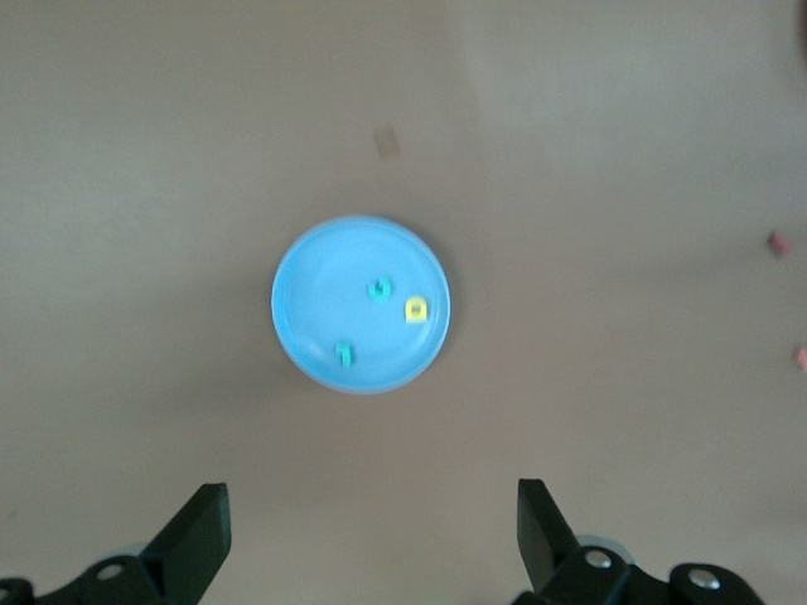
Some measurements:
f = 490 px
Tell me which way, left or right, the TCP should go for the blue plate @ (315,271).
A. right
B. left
B.
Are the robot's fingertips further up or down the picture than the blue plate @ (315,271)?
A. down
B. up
A.
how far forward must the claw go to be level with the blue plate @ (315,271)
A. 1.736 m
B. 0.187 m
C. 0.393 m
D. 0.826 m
C.
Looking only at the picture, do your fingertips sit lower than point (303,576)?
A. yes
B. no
B.
